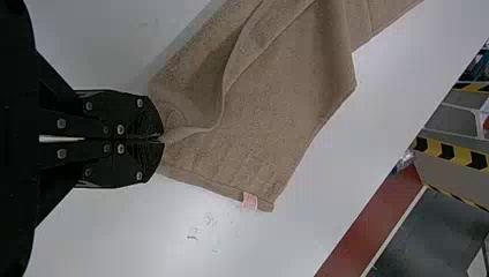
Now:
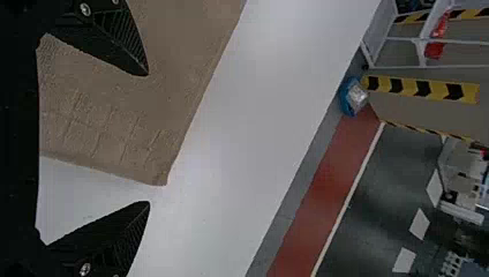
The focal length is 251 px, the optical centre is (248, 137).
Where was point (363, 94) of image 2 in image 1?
[409, 153]
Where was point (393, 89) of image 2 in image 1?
[444, 155]
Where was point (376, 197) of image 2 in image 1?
[406, 265]
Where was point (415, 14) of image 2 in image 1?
[478, 84]
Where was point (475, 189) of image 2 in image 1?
out of view
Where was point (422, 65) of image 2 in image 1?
[480, 136]
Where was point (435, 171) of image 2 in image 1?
[479, 251]
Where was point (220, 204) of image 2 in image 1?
[282, 246]
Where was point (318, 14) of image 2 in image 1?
[396, 95]
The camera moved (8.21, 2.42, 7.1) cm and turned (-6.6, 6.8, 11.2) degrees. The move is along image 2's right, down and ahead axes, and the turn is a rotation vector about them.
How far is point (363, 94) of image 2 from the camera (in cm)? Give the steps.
Match in image 1: (409, 153)
Lens distortion: small
Corrected for the turn = (409, 153) rotated by (6.6, -6.8, -11.2) degrees = (368, 97)
Shift in x = 368 − 363 = 5 px, too small to triangulate
Depth ≈ 205.2 cm
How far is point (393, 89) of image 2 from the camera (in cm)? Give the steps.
Match in image 1: (444, 155)
Lens distortion: small
Corrected for the turn = (444, 155) rotated by (6.6, -6.8, -11.2) degrees = (398, 93)
Shift in x = 398 − 393 = 5 px, too small to triangulate
Depth ≈ 203.5 cm
